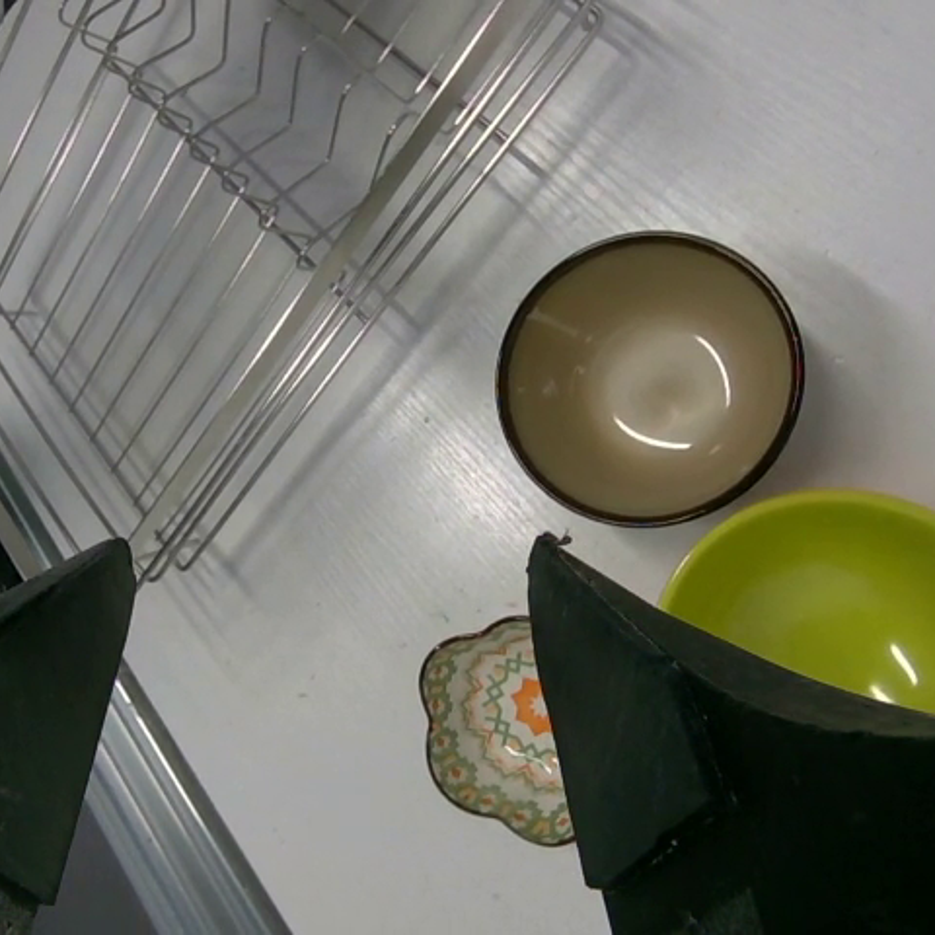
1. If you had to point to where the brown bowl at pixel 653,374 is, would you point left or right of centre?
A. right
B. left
A
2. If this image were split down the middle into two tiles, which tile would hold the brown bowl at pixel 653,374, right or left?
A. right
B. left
A
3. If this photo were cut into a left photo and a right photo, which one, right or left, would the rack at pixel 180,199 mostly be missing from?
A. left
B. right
B
